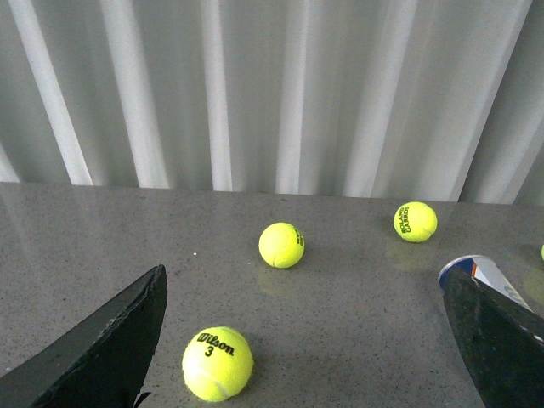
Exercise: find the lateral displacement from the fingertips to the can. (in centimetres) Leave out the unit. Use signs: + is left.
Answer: -23.9
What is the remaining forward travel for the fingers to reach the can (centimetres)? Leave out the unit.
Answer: 23.2
